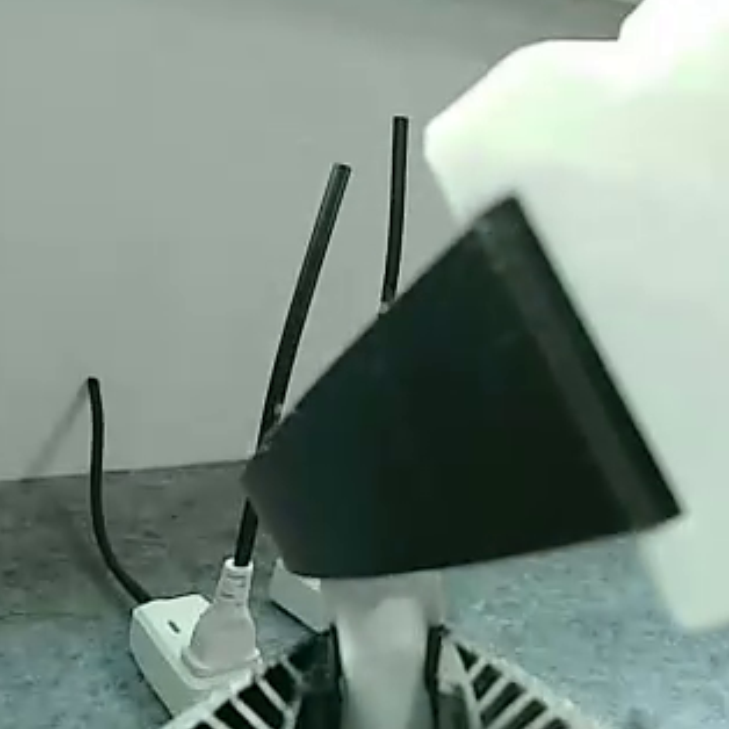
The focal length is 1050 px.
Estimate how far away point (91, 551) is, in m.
0.477
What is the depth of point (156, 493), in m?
0.544
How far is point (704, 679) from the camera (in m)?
0.486
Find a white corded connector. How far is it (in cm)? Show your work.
Position in the image: (193, 646)
Opposite edges: (140, 669), (249, 613)
Apparent size = sqrt((249 - 140)^2 + (669 - 613)^2) = 123 px
Physical size ≈ 4.6 cm
Depth = focal length * physical size / apparent size = 1050 * 4.6 / 123 = 39.3 cm
